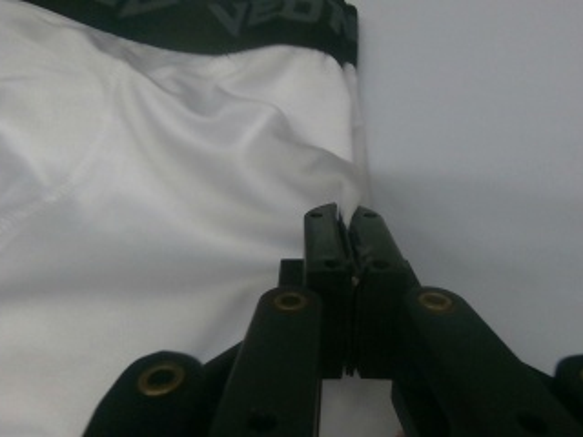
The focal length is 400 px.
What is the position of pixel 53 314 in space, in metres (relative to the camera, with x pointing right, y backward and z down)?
(-0.068, -0.114, 0.027)

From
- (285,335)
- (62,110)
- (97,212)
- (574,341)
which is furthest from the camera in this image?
(62,110)

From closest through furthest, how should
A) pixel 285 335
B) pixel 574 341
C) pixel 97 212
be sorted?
pixel 285 335 < pixel 574 341 < pixel 97 212

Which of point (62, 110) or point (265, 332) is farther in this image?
point (62, 110)

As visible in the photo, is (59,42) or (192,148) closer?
(192,148)

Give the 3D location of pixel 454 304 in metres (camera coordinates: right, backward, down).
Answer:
(0.029, -0.070, 0.015)

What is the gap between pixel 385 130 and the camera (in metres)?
0.147

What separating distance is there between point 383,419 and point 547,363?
0.053 m

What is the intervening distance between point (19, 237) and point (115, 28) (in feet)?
0.347

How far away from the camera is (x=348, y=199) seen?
0.120 meters

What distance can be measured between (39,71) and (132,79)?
4.3cm

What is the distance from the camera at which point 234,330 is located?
0.342ft

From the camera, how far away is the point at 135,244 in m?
0.125

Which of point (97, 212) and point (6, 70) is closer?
point (97, 212)

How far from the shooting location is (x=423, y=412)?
0.211 feet

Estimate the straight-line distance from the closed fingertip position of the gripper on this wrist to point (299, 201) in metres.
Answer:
0.020

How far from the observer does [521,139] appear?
0.454ft

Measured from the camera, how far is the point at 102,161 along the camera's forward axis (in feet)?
0.478

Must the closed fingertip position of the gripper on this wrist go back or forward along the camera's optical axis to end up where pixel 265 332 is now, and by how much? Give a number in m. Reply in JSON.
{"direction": "back", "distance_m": 0.048}

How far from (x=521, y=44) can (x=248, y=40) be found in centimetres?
11.3

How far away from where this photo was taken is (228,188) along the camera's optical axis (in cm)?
13.0

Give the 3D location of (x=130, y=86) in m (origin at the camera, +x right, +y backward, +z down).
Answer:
(-0.065, -0.162, -0.054)

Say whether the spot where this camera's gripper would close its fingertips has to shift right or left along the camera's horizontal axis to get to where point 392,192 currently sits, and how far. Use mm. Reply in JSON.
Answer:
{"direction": "right", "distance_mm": 23}

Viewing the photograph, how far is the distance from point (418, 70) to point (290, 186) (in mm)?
77

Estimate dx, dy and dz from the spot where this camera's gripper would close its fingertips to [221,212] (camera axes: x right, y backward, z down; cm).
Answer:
(-3.4, -1.5, -0.8)

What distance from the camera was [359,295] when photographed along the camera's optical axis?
3.06 inches

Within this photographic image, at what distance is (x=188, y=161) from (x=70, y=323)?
62mm
